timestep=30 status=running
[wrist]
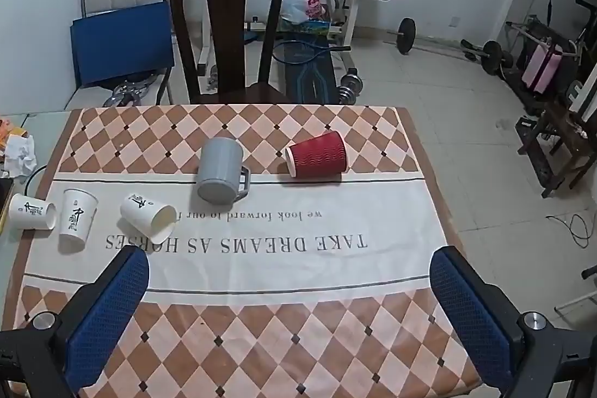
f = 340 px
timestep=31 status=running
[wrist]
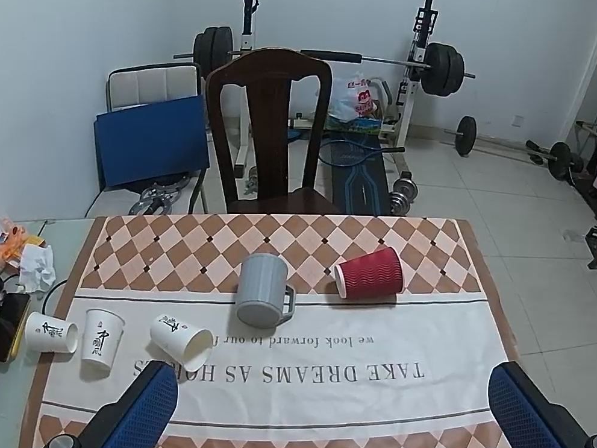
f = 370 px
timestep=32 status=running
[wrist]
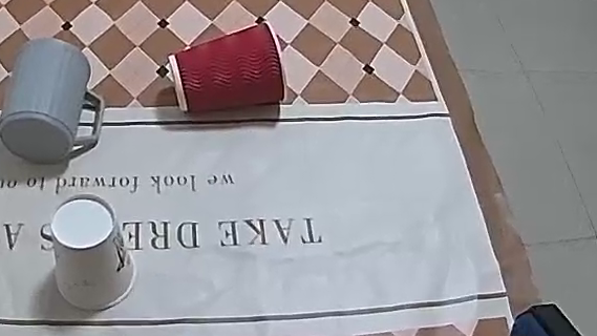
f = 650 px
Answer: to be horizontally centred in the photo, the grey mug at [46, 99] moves right.
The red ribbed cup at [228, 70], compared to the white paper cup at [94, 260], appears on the right side in the image.
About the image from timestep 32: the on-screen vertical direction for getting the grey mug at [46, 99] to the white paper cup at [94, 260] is down
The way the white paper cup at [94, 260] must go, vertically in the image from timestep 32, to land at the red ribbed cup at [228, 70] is up.
